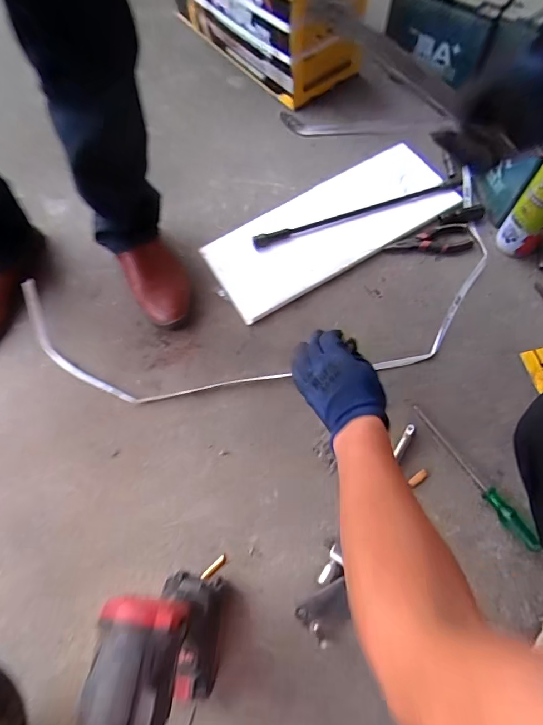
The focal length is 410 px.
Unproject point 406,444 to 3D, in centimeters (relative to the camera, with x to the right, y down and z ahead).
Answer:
(18.8, 11.4, 56.6)

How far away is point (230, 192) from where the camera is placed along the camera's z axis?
76.2 cm

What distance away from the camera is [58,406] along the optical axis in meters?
0.623

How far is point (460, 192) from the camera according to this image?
69.8 centimetres

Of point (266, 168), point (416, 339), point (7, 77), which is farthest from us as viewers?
point (7, 77)

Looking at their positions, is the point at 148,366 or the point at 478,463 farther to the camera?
the point at 148,366

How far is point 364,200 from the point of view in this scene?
2.370 feet

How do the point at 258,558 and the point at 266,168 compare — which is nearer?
the point at 258,558

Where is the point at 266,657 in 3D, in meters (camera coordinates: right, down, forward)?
(-0.006, 0.354, 0.490)

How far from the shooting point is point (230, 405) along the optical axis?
2.016 feet

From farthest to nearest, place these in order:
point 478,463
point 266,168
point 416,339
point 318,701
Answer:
point 266,168, point 416,339, point 478,463, point 318,701

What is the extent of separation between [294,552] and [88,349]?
43.6cm

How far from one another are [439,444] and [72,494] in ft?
1.709

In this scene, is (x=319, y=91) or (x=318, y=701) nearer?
(x=318, y=701)

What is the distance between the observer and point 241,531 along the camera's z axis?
547mm

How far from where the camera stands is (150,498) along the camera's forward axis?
0.563 meters

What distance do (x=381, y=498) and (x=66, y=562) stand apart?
442 mm

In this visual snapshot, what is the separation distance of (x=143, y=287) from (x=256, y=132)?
359mm

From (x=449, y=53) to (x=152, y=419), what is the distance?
0.792 metres

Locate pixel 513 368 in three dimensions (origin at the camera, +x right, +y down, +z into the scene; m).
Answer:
(0.356, 0.009, 0.601)

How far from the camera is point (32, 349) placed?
64.9 centimetres

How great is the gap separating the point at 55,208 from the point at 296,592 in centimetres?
77.2

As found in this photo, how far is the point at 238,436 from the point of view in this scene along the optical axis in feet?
1.968
